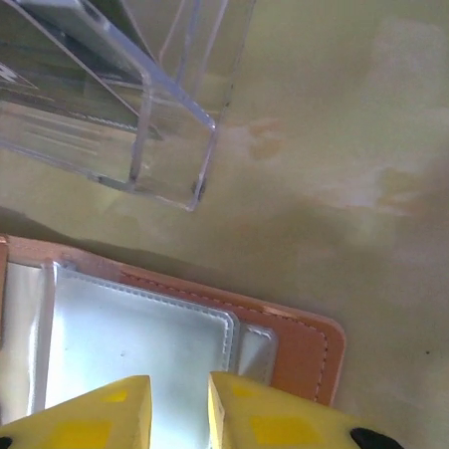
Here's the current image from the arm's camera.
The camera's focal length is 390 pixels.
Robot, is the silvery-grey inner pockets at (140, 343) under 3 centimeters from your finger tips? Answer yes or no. Yes
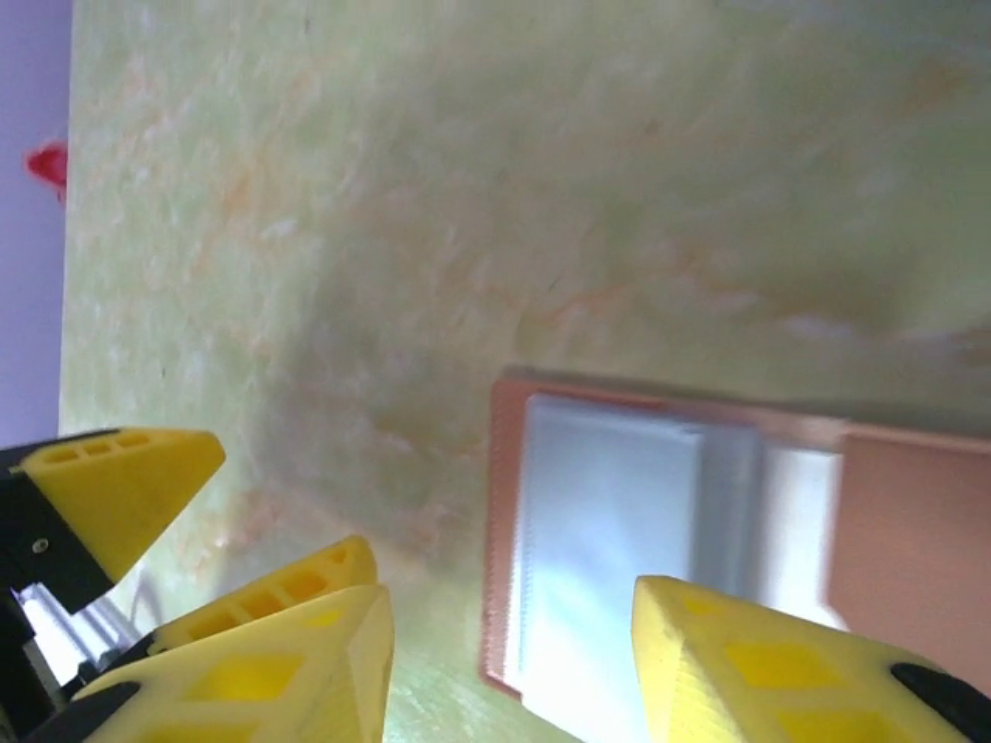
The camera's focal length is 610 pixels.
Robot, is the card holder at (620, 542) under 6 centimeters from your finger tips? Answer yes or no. No
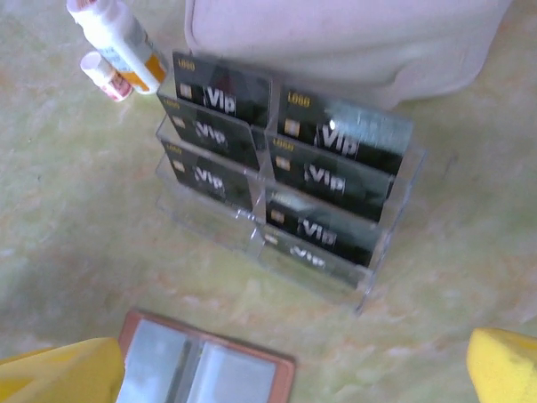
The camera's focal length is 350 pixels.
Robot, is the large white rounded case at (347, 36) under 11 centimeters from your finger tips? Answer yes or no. No
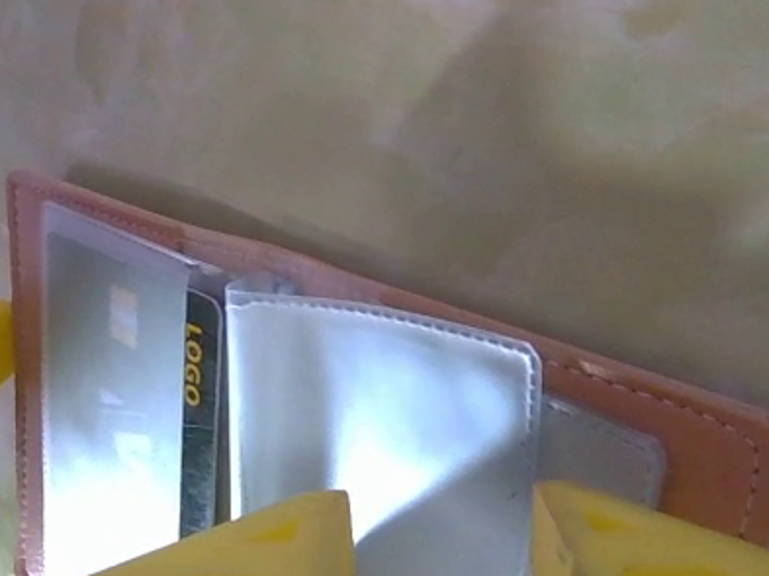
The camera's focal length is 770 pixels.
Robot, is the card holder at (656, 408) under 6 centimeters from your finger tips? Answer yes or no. Yes
